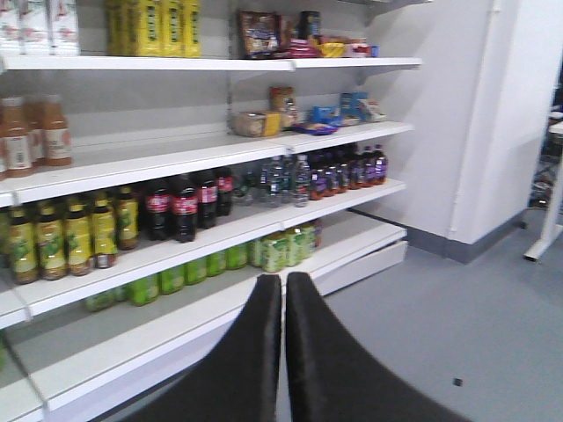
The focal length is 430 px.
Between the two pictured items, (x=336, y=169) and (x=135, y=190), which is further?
(x=336, y=169)

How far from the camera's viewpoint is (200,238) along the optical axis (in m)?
1.48

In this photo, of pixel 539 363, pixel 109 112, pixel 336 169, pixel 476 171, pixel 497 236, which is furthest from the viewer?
pixel 497 236

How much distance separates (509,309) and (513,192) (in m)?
0.94

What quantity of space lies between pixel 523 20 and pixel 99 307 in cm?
213.7

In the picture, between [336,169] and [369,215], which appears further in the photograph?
[369,215]

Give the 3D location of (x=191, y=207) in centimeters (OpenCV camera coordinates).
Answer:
(-28.9, 3.3, 142.4)

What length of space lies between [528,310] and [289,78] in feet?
4.81

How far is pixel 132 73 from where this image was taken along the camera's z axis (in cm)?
142.2

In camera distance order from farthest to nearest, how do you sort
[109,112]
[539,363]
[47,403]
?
[539,363]
[109,112]
[47,403]

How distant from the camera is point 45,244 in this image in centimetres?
114.8

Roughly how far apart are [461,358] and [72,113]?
1.55 meters

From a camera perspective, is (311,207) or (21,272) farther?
(311,207)

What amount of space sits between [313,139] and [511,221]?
164.1 centimetres

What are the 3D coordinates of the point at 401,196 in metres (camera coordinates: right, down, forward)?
(0.708, -0.002, 2.526)

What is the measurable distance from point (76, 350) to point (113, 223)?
15.72 inches

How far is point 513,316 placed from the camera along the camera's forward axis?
6.065 feet

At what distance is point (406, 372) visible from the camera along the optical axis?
1505 millimetres

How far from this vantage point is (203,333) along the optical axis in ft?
4.68

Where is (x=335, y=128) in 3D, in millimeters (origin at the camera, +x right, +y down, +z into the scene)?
(243, -296, 1885)

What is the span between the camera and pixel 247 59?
1.68m

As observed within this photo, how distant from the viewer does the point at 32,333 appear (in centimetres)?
134.3

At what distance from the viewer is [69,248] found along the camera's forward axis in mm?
1191
